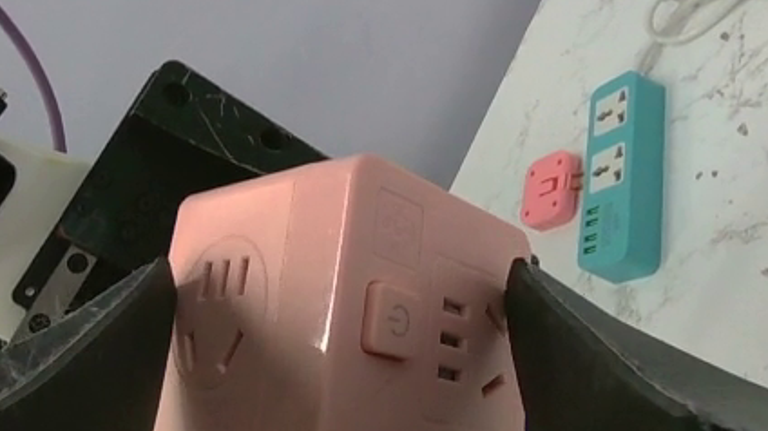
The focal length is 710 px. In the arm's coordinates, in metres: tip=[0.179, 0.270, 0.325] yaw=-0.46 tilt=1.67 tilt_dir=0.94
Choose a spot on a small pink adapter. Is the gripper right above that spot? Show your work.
Small pink adapter: pixel (341, 364)
Where the gripper would land: (339, 279)
Error right in the picture: about 0.008 m
Error up in the picture: about -0.028 m
Picture right, in the arm's axes = (cos(yaw), sin(yaw)) = (cos(-0.46), sin(-0.46)) = (0.896, -0.444)
Picture up, in the arm's axes = (-sin(yaw), cos(yaw)) = (0.444, 0.896)
Move = error right * picture right + error up * picture up = 0.008 * (0.896, -0.444) + (-0.028) * (0.444, 0.896) = (-0.005, -0.029) m
Target = tip + move = (0.179, 0.270) + (-0.005, -0.029) = (0.174, 0.241) m
Length of the move = sqrt((-0.005)^2 + (-0.029)^2) = 0.029 m
Lined up (within 0.02 m)? 0.029 >= 0.02, so no
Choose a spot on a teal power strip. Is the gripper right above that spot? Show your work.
Teal power strip: pixel (618, 250)
Where the gripper would land: (339, 279)
Error right in the picture: about -0.107 m (measured parallel to the ground, though from here the point appears right of the landing spot)
Error up in the picture: about 0.247 m
Picture right, in the arm's axes = (cos(yaw), sin(yaw)) = (cos(-0.46), sin(-0.46)) = (0.896, -0.444)
Picture up, in the arm's axes = (-sin(yaw), cos(yaw)) = (0.444, 0.896)
Move = error right * picture right + error up * picture up = -0.107 * (0.896, -0.444) + 0.247 * (0.444, 0.896) = (0.014, 0.269) m
Target = tip + move = (0.179, 0.270) + (0.014, 0.269) = (0.193, 0.539) m
Length of the move = sqrt(0.014^2 + 0.269^2) = 0.269 m
Lined up (within 0.02 m)? 0.269 >= 0.02, so no
